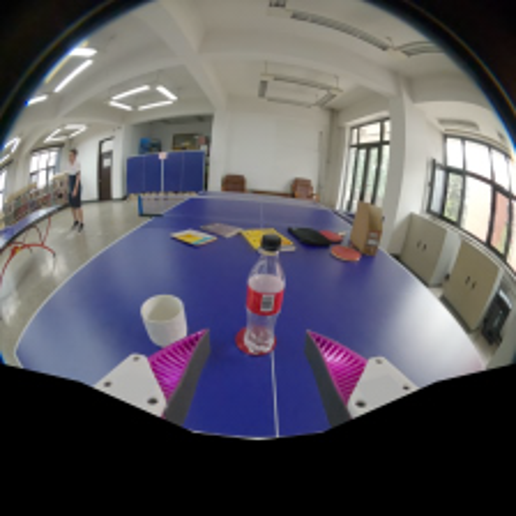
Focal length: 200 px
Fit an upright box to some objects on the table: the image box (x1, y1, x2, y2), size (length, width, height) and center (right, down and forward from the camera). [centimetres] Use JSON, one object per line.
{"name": "white cup", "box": [141, 295, 187, 348], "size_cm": [9.0, 8.9, 9.1], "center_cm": [-19.5, 13.9, 37.6]}

